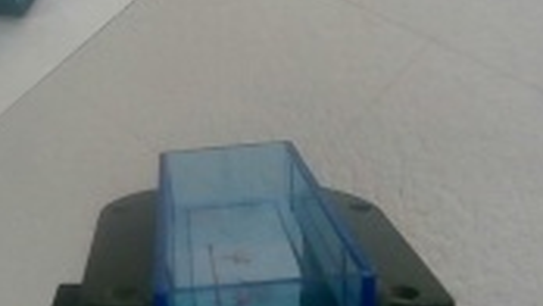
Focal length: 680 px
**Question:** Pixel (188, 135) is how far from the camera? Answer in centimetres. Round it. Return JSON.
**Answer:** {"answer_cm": 23}

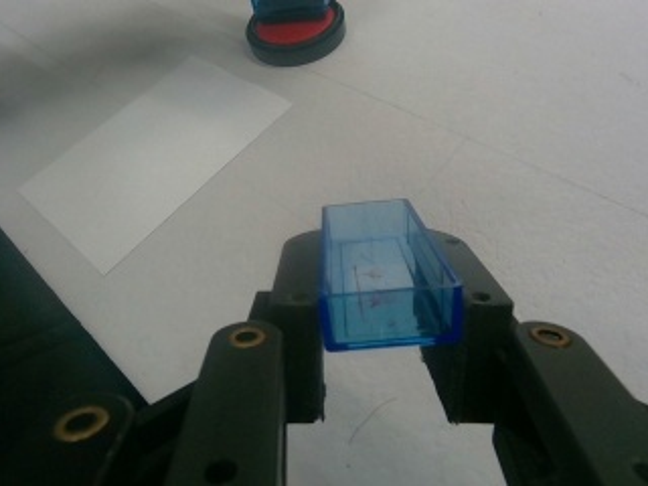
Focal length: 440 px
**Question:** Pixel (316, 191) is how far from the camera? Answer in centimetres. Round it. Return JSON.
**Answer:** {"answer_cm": 23}

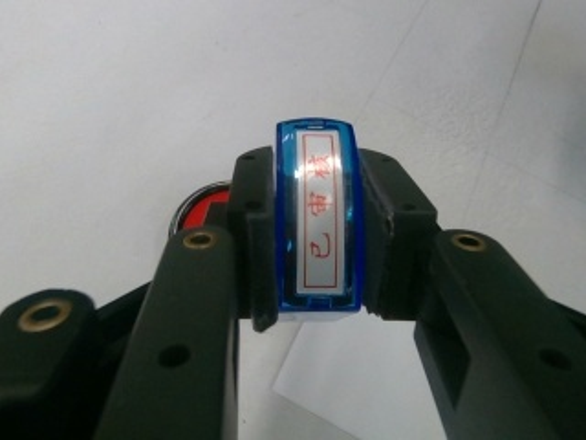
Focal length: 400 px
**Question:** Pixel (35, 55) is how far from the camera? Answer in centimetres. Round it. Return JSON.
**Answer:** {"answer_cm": 27}

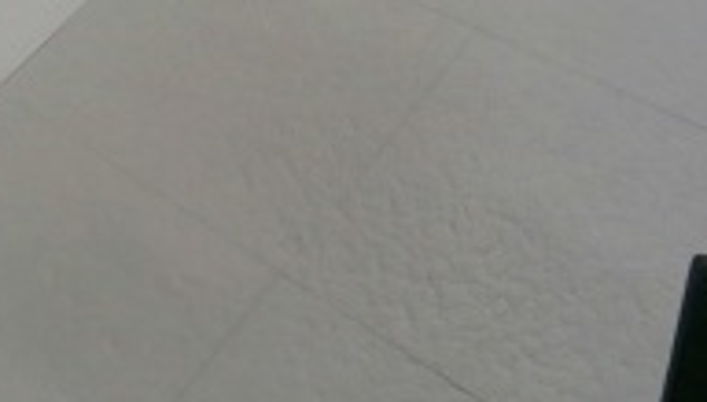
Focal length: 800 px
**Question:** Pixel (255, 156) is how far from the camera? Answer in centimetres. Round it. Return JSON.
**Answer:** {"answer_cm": 21}

